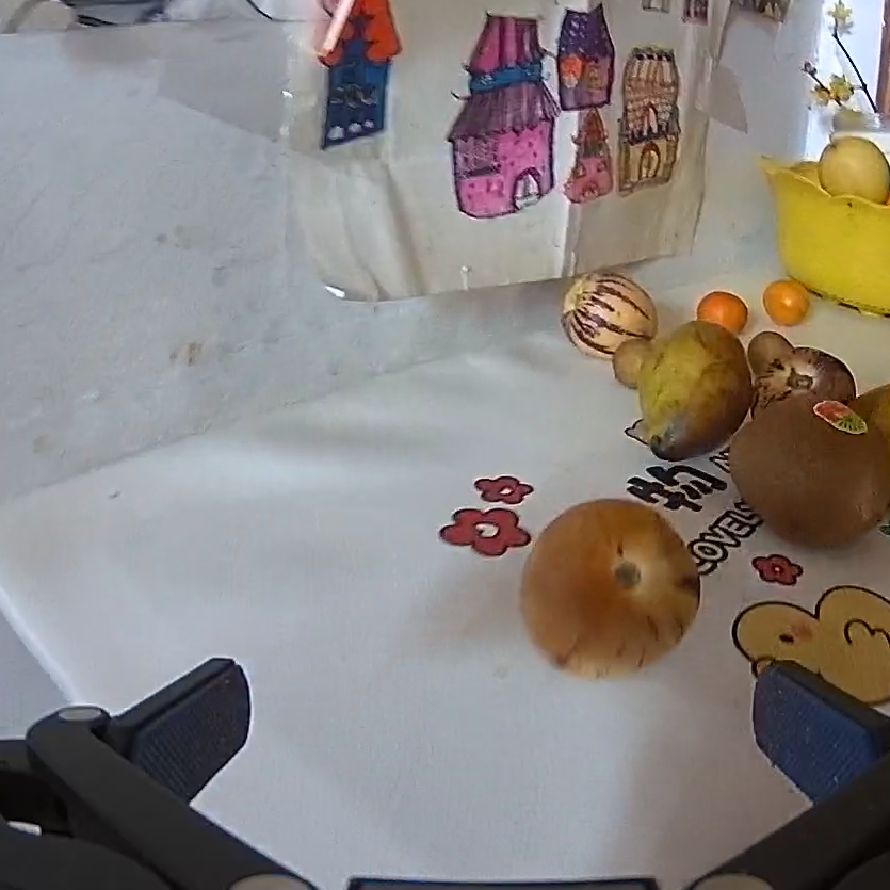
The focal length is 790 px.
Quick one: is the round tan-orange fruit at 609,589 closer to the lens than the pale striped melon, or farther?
closer
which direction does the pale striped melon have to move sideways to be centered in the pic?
left
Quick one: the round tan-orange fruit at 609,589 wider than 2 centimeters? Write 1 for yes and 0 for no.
1
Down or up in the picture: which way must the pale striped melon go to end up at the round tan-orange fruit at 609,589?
down
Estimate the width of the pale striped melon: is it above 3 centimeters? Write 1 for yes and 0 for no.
1
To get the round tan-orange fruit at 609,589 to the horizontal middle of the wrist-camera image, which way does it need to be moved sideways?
left
